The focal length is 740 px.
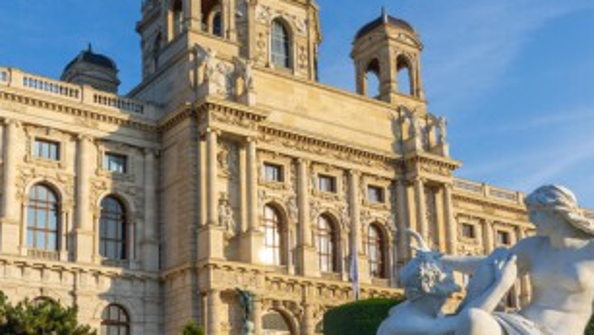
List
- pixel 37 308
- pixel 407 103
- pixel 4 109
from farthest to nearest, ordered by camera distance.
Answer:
pixel 407 103 → pixel 4 109 → pixel 37 308

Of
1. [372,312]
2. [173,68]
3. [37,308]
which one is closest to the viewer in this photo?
[372,312]

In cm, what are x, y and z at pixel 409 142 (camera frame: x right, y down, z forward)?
(618, -130, 4398)

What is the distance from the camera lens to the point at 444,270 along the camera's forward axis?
4878mm

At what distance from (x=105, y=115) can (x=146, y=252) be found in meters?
6.86

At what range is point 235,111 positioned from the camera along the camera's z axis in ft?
118

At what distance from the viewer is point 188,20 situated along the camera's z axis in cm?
3906

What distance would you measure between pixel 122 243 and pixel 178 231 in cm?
302

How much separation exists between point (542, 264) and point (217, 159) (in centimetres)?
3081

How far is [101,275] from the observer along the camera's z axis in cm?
3248

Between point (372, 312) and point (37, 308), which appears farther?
point (37, 308)

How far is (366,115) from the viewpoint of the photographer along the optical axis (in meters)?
43.5

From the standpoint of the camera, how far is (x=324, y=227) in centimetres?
4030

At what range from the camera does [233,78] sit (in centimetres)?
3750

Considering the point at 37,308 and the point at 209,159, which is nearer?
the point at 37,308

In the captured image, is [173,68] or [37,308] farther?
[173,68]

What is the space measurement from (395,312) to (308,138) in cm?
3491

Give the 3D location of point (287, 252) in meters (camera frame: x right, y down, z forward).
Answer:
(-0.56, 4.35, 37.96)

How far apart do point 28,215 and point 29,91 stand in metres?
5.64

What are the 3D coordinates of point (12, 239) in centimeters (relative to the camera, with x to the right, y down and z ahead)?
(-1226, 302, 3071)

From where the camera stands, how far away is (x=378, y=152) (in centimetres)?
4238

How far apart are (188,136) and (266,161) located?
4856mm

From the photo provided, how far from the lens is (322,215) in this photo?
40109 millimetres
